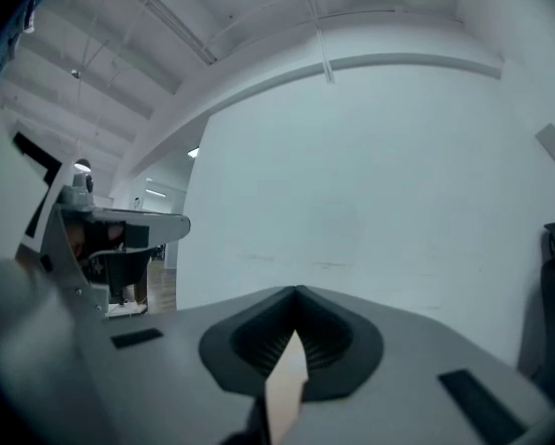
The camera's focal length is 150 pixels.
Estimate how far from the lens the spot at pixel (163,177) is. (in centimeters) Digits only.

386

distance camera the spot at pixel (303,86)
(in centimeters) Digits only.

71

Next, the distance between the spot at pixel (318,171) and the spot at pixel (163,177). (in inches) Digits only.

195

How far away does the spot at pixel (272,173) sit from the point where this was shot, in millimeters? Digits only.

696

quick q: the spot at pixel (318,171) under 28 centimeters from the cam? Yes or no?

No

